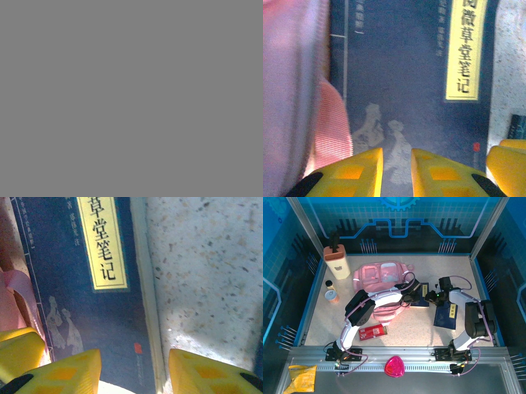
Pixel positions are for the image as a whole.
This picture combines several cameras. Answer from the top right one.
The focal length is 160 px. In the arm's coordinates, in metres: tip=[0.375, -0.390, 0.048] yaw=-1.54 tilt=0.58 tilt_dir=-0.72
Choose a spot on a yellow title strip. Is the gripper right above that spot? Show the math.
Yellow title strip: pixel (464, 53)
Spot straight below the gripper: (383, 144)
Offset right in the image ≈ 0.066 m
Offset up in the image ≈ 0.068 m
Image right, in the arm's axes = (cos(yaw), sin(yaw)) = (cos(-1.54), sin(-1.54)) = (0.031, -1.000)
Image up, in the arm's axes = (-sin(yaw), cos(yaw)) = (1.000, 0.031)
Move = offset right · image right + offset up · image up = 0.066 · (0.031, -1.000) + 0.068 · (1.000, 0.031) = (0.070, -0.064) m
Goal = tip + move = (0.375, -0.390) + (0.070, -0.064) = (0.445, -0.454) m
Distance to move = √(0.070² + (-0.064)²) = 0.095 m
Lined up (within 0.02 m)? 0.095 ≥ 0.02, so no
